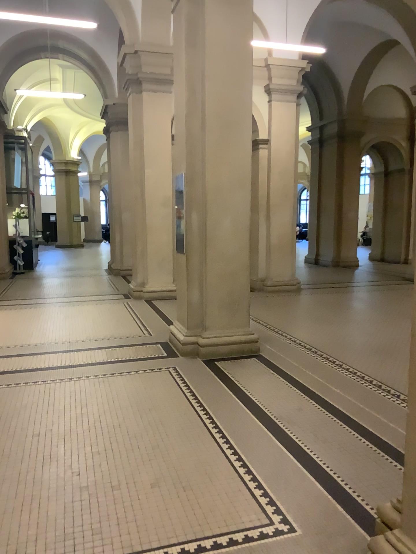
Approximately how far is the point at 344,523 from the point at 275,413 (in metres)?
1.33

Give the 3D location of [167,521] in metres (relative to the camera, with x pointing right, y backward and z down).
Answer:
(-0.20, -2.33, 1.27)

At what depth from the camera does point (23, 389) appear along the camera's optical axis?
415 cm

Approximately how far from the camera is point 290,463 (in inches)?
114

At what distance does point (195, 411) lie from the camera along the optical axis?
367 cm

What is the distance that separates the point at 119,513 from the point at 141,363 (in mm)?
2485

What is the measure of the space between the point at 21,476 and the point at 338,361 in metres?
3.27

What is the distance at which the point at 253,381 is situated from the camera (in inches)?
172

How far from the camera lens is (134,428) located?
3359mm

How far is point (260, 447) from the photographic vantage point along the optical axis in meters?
3.08

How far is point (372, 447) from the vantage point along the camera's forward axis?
309 cm

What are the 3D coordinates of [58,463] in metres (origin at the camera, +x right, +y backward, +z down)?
(-0.93, -2.89, 1.21)

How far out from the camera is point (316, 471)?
2.80 metres

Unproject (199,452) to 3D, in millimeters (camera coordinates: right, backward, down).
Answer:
(-51, -3020, 1192)

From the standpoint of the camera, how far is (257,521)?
7.66 feet
